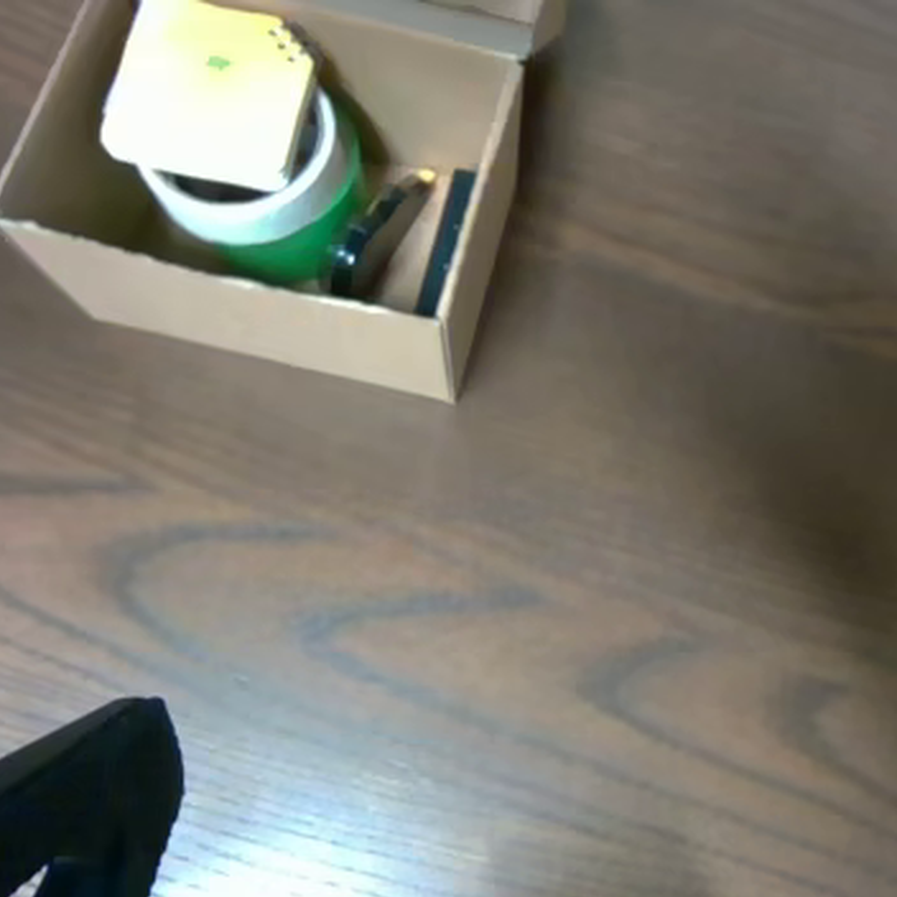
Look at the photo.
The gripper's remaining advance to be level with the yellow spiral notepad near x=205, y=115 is 31.2 centimeters.
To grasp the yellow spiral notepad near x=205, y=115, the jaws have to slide left.
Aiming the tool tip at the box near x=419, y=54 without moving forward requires 7.1 centimeters left and 8.1 centimeters up.
